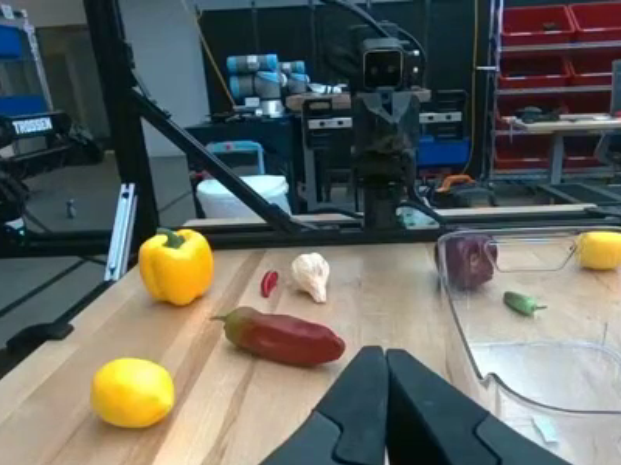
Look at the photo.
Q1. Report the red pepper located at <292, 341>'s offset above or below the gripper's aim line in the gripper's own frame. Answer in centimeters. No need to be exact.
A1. 15 down

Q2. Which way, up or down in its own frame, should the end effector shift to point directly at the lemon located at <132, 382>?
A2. down

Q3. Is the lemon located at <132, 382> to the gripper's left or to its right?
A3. left

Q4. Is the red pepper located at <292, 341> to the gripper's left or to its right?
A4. left

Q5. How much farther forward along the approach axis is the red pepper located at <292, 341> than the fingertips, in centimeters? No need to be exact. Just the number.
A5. 30

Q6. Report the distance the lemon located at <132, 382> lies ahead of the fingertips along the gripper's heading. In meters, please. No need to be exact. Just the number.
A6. 0.22

